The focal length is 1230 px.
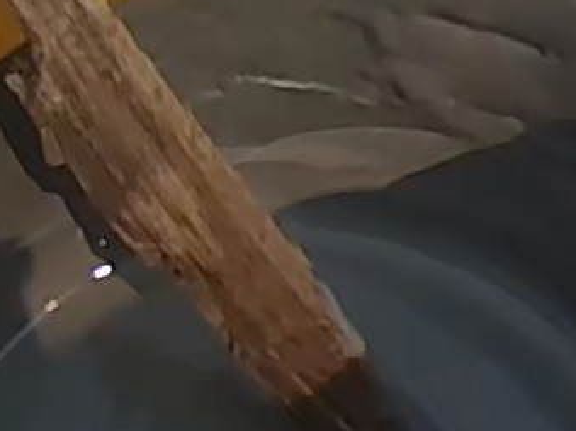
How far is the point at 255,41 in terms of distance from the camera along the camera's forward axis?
233 millimetres

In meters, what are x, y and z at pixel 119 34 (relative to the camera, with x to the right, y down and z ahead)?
(-0.025, -0.027, 0.182)

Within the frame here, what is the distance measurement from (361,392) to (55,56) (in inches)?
3.36

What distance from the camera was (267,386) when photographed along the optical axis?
0.692ft

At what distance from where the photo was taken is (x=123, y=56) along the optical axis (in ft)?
0.593

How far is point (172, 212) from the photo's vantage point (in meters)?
0.191

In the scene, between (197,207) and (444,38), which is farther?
(444,38)

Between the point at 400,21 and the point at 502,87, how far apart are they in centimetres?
2.4

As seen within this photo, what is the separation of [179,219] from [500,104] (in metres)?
0.076

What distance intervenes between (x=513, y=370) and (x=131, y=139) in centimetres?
12.1

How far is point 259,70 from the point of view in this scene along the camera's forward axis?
0.239 metres

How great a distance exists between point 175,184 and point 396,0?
2.29 inches

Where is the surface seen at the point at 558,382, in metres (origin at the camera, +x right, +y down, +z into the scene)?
(0.056, 0.035, 0.267)

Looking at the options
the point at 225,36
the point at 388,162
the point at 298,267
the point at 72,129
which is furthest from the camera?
the point at 388,162

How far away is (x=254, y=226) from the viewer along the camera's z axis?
20.0 centimetres

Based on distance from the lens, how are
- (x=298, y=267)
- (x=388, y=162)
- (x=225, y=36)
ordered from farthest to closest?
1. (x=388, y=162)
2. (x=225, y=36)
3. (x=298, y=267)

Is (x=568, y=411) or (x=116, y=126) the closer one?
(x=116, y=126)

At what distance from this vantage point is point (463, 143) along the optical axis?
0.251 meters

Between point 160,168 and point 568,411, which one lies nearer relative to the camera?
point 160,168

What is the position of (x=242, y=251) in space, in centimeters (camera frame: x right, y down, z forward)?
(-0.7, 0.6, 19.8)

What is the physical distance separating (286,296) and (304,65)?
0.053 m

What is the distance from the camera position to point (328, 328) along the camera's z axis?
8.40 inches

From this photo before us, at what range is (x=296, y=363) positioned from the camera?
21.2 cm
